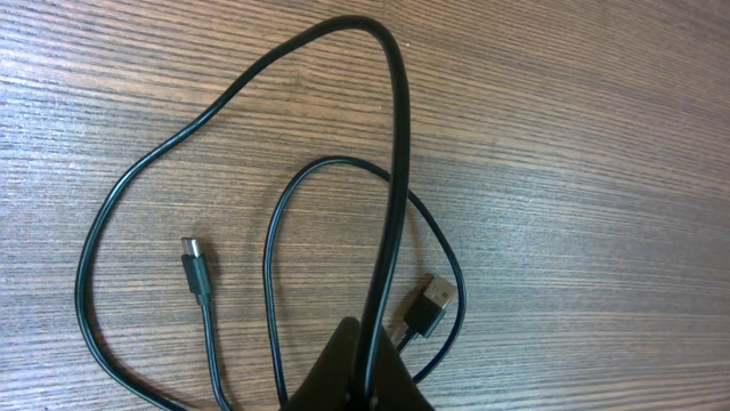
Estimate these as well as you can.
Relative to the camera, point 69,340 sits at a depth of five inches.
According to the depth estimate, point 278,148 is six inches from the camera.
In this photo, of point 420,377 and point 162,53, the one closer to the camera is point 162,53.
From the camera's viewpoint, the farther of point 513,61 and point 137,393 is point 513,61.
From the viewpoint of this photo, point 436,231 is seven inches away.
